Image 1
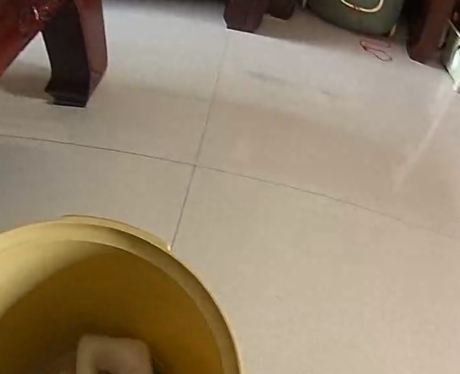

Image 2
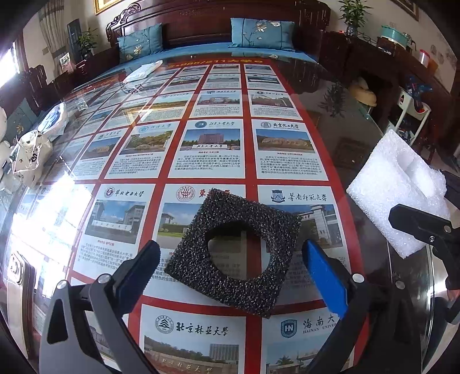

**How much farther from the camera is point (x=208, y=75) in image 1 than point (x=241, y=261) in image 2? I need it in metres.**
0.826 m

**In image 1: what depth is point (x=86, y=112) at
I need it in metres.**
~0.813 m

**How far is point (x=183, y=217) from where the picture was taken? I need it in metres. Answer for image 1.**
~0.677 m

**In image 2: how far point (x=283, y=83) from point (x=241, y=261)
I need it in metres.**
~0.343 m

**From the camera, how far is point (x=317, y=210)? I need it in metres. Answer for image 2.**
~0.137 m

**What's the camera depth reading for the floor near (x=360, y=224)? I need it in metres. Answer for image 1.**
~0.737 m

